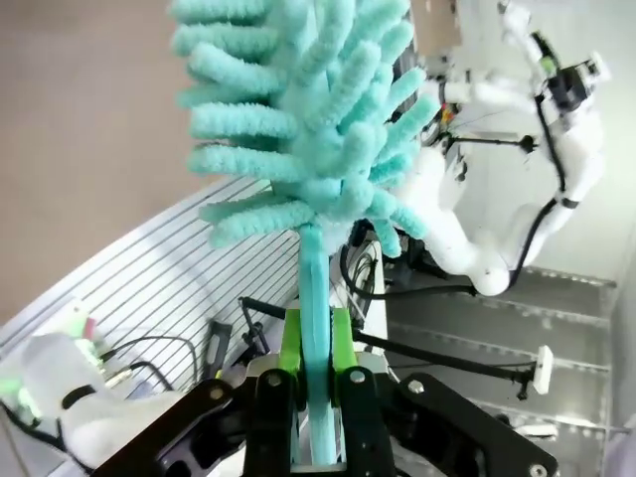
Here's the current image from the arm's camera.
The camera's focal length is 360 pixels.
Looking through the camera, the spot at pixel (429, 339) is about 3.14 meters away.
The nearer to the camera, of the spot at pixel (612, 358) and the spot at pixel (158, 285), is the spot at pixel (158, 285).
The segment joining the spot at pixel (490, 40) and the spot at pixel (546, 18) has a length of 0.59 meters.
The camera is separated from the spot at pixel (546, 18) by 2.24 meters.
Measured from the camera, the farther of the spot at pixel (490, 40) and the spot at pixel (483, 194) is the spot at pixel (483, 194).
In camera coordinates, the spot at pixel (152, 233) has a depth of 0.66 meters.
